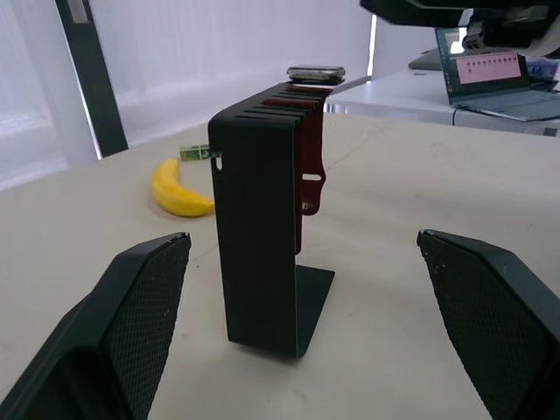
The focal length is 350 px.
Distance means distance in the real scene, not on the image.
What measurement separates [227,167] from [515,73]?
1.281m

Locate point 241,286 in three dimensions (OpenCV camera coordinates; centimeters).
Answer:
(-2.1, 4.2, 19.7)

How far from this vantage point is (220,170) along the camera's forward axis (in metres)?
0.166

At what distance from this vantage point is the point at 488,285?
7.0cm

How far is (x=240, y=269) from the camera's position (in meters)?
0.191

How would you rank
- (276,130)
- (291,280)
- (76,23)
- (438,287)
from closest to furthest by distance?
1. (438,287)
2. (276,130)
3. (291,280)
4. (76,23)

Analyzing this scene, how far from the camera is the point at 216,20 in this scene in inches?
35.69

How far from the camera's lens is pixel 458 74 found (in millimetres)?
1011

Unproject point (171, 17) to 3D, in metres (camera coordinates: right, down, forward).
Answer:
(-0.254, -0.457, 0.804)

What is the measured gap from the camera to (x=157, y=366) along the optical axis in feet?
0.251

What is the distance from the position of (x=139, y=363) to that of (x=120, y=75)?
0.812 meters

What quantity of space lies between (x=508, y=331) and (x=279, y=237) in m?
0.119

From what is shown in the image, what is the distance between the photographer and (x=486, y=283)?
0.071 m

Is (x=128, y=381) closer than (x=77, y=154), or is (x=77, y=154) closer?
(x=128, y=381)

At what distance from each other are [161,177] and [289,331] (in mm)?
309

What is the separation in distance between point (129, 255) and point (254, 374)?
183 mm

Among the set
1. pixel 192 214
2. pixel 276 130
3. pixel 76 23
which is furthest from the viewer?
pixel 76 23

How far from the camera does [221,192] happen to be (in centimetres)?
17.1

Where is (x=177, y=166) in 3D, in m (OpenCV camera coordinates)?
(-0.145, -0.064, 0.491)

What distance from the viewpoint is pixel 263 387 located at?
0.725 ft

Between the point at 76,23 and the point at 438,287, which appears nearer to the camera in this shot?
the point at 438,287

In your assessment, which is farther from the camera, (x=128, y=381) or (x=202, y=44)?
(x=202, y=44)

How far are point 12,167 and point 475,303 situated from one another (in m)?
0.775
